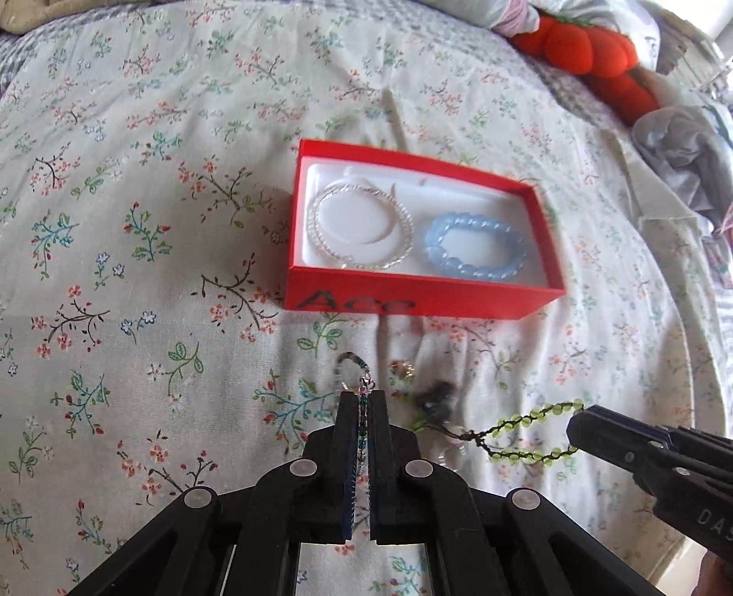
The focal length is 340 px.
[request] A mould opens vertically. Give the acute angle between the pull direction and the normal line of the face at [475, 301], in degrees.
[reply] 89
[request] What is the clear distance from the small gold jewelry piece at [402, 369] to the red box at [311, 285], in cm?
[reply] 3
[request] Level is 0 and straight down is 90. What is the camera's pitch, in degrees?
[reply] 61
